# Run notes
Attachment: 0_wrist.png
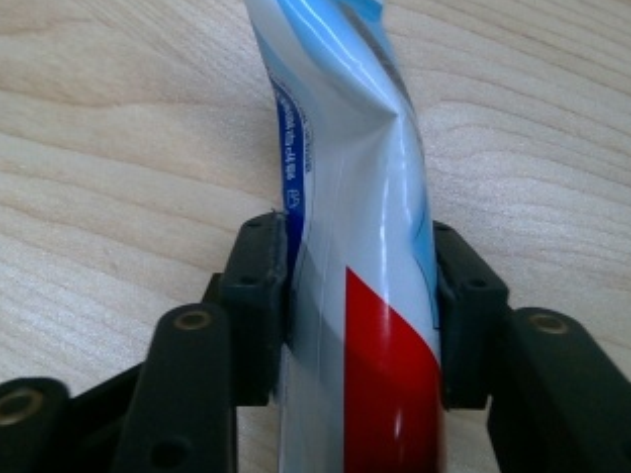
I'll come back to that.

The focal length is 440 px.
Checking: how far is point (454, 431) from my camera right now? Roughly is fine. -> 11 cm
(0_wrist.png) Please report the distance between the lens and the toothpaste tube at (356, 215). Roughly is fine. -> 6 cm
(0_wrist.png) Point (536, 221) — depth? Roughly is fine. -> 11 cm
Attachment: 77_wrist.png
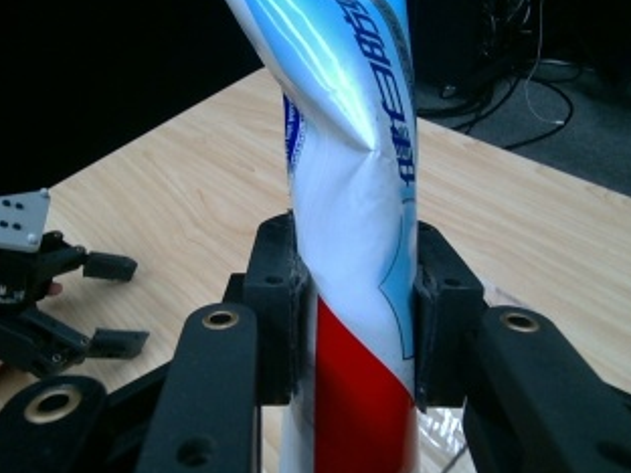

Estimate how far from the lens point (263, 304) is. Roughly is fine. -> 8 cm
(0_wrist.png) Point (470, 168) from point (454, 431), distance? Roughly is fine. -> 7 cm
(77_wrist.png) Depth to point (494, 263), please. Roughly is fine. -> 35 cm
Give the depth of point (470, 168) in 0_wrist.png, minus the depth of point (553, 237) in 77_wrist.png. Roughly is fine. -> -24 cm
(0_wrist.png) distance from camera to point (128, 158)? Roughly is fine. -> 11 cm
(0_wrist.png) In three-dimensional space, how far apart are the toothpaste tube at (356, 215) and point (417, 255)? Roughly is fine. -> 1 cm
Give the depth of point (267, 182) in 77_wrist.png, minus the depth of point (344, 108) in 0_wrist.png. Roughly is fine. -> 39 cm
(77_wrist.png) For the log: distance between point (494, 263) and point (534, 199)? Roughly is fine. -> 9 cm
